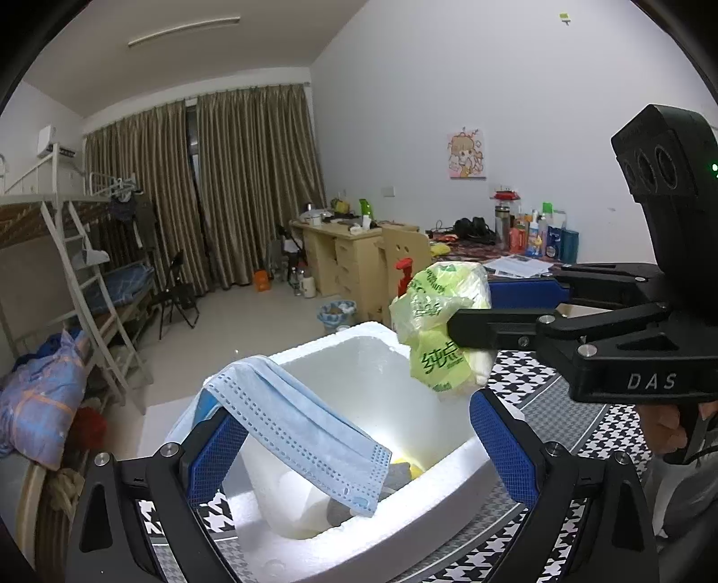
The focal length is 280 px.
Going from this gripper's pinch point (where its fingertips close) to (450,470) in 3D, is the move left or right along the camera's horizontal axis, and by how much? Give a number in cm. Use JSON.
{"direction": "right", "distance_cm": 4.5}

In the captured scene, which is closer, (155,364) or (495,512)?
(495,512)

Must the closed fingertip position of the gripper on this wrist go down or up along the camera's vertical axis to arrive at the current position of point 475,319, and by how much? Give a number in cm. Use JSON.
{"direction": "up", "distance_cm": 3.1}

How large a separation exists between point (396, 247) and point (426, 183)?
2.738ft

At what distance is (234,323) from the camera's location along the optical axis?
2454 mm

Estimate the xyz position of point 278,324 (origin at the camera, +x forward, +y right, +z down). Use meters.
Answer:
(2.346, -0.725, 0.103)

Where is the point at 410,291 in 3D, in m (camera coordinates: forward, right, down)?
(0.136, 0.025, -0.010)

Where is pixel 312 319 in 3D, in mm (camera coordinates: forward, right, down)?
(2369, -422, 63)

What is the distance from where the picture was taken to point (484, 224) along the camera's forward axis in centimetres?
135.5

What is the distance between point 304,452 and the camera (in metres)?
0.100

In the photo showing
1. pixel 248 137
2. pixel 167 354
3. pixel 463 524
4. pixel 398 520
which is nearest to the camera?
pixel 398 520

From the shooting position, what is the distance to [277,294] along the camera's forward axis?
302.9 cm

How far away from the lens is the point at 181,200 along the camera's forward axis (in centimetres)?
276.5

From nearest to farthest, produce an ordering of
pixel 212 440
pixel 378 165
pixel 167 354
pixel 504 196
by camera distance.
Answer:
1. pixel 212 440
2. pixel 504 196
3. pixel 167 354
4. pixel 378 165

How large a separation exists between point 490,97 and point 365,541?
1.749m

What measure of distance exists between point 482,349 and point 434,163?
1902 millimetres

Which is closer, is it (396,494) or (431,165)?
(396,494)

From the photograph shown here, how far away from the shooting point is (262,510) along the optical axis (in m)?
0.103

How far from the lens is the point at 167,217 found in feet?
8.978

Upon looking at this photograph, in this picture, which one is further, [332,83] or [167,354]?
[332,83]

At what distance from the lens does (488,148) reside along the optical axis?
1.229m

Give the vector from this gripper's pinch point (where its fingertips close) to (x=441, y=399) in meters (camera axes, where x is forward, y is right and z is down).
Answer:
(0.085, 0.067, 0.038)

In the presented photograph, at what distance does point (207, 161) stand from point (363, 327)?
3707mm

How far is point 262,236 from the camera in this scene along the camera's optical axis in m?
3.432

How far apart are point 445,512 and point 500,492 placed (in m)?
0.176

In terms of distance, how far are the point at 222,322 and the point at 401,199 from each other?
201.3cm

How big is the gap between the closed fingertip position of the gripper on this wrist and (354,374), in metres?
0.133
